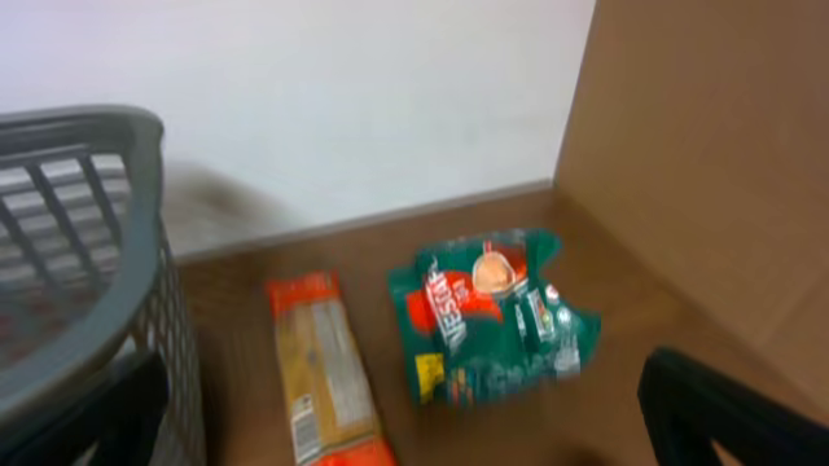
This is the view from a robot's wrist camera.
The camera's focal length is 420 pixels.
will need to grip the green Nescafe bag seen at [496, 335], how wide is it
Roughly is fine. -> 183 mm
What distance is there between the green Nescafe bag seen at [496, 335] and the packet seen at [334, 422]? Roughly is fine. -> 176 mm
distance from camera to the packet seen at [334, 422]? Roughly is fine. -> 388 mm
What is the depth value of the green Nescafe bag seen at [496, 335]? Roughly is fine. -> 424 mm
